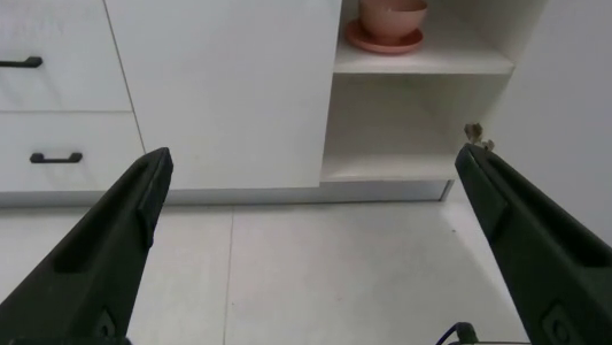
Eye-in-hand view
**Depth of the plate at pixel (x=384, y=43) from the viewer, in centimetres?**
About 80 centimetres

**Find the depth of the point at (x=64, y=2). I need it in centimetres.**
About 61 centimetres

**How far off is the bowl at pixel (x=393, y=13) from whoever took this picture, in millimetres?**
About 772 millimetres

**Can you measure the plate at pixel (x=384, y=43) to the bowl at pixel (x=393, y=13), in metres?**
About 0.06 metres

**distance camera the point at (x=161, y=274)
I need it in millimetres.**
About 816 millimetres

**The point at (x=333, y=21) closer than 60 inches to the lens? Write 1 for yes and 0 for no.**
1

